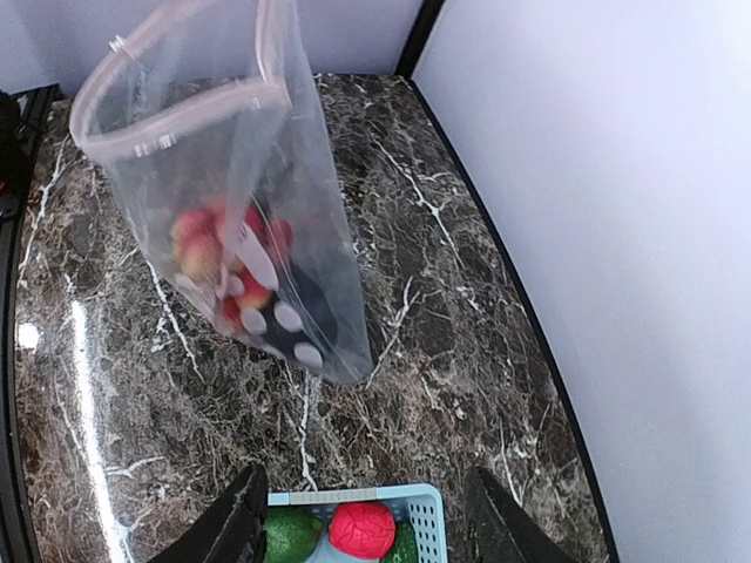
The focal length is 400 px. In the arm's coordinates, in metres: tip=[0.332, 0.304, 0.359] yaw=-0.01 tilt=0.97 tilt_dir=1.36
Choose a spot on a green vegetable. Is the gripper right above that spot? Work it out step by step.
Green vegetable: at (293, 528)
Where the gripper would land: (277, 479)
Gap right in the image ~ 0.012 m
Gap up in the image ~ -0.046 m
Image right, in the arm's axes = (cos(yaw), sin(yaw)) = (cos(-0.01), sin(-0.01)) = (1.000, -0.010)
Image up, in the arm's axes = (-sin(yaw), cos(yaw)) = (0.010, 1.000)
Move = gap right * image right + gap up * image up = 0.012 * (1.000, -0.010) + (-0.046) * (0.010, 1.000) = (0.012, -0.046) m
Goal = tip + move = (0.332, 0.304) + (0.012, -0.046) = (0.344, 0.258) m
Length of the move = sqrt(0.012**2 + (-0.046)**2) = 0.048 m
Lined up (within 0.02 m)? 0.048 >= 0.02, so no
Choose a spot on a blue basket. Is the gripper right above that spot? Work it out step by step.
Blue basket: at (415, 504)
Where the gripper would land: (277, 479)
Gap right in the image ~ 0.143 m
Gap up in the image ~ -0.027 m
Image right, in the arm's axes = (cos(yaw), sin(yaw)) = (cos(-0.01), sin(-0.01)) = (1.000, -0.010)
Image up, in the arm's axes = (-sin(yaw), cos(yaw)) = (0.010, 1.000)
Move = gap right * image right + gap up * image up = 0.143 * (1.000, -0.010) + (-0.027) * (0.010, 1.000) = (0.143, -0.028) m
Goal = tip + move = (0.332, 0.304) + (0.143, -0.028) = (0.475, 0.276) m
Length of the move = sqrt(0.143**2 + (-0.028)**2) = 0.146 m
Lined up (within 0.02 m)? 0.146 >= 0.02, so no
